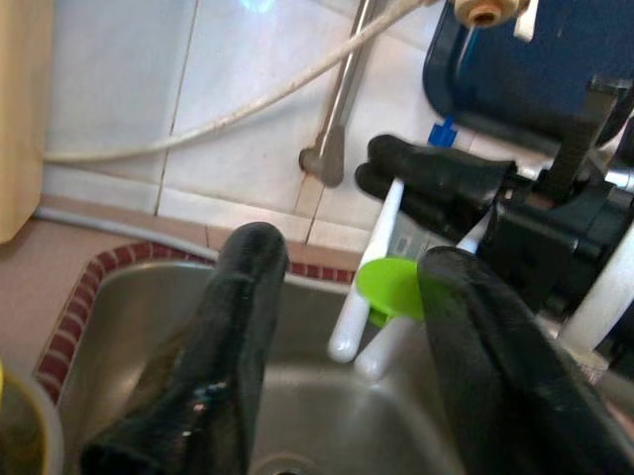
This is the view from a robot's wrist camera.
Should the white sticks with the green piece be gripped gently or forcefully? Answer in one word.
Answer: Gently
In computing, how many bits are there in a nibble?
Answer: Four bits
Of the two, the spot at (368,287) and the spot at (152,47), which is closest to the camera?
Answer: spot at (368,287)
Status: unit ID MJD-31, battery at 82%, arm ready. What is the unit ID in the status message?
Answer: The unit ID is MJD-31.
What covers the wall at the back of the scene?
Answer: The wall is covered with white tiles.
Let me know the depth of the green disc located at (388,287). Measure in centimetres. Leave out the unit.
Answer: 11.7
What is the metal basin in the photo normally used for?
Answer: It is normally used for washing things and draining away the water.
